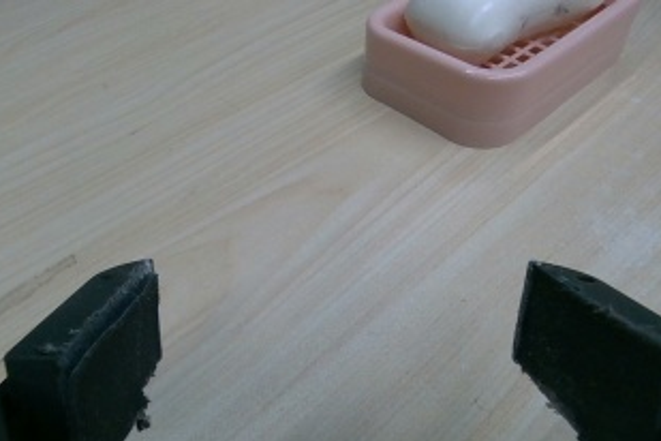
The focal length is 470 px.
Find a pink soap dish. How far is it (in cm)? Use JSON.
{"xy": [482, 101], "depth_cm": 19.2}
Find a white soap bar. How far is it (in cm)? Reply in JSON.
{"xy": [469, 26], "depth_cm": 19.2}
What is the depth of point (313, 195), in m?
0.20
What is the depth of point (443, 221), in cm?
18.5
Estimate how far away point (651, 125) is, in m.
0.21
